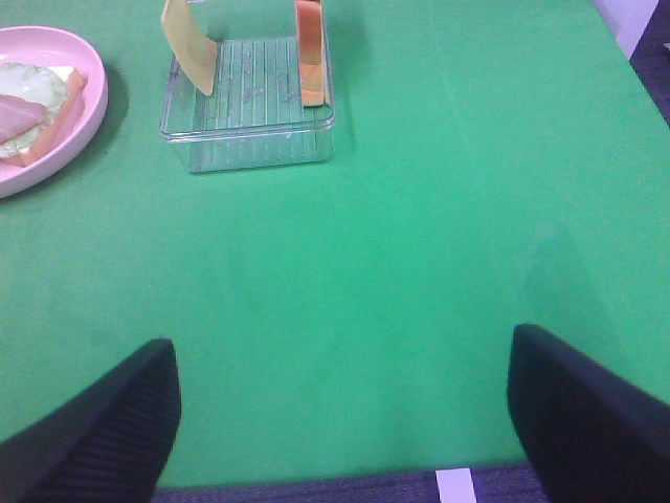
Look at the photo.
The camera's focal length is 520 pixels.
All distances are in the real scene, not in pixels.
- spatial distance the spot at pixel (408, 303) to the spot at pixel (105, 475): 29.1 cm
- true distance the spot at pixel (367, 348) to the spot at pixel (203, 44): 33.7 cm
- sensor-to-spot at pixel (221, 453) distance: 31.4 cm
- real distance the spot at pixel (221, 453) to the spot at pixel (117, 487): 24.5 cm
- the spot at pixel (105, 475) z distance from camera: 8.3 cm
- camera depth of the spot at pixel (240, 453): 31.3 cm
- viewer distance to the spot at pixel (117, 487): 8.8 cm
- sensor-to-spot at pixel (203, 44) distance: 50.6 cm
